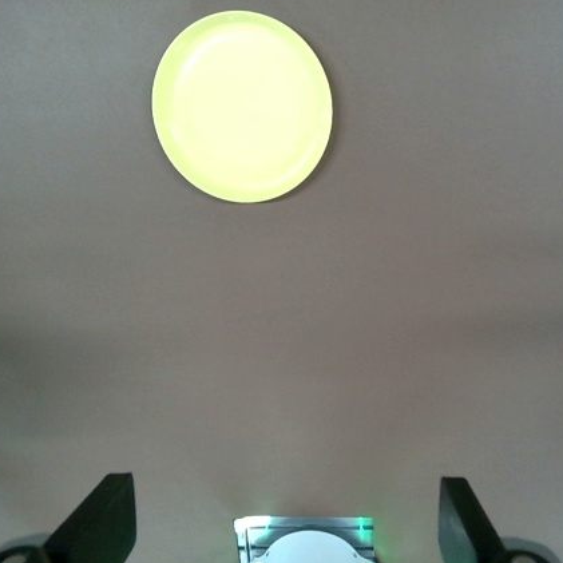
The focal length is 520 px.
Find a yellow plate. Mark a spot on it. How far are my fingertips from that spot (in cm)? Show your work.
Where the fingertips would meet: at (292, 490), depth ≈ 16.4 cm
Yellow plate: at (241, 98), depth ≈ 53.3 cm
Forward = object depth − fingertip depth = 53.3 − 16.4 = 36.9 cm
Right of the fingertips ≈ -7.8 cm
Down from the fingertips ≈ -27.0 cm
Distance = √(forward² + right² + down²) = √(36.9² + (-7.8)² + (-27.0)²) = 46.4 cm
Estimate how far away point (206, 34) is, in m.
0.51
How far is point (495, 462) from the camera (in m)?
0.67
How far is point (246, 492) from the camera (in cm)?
70.7
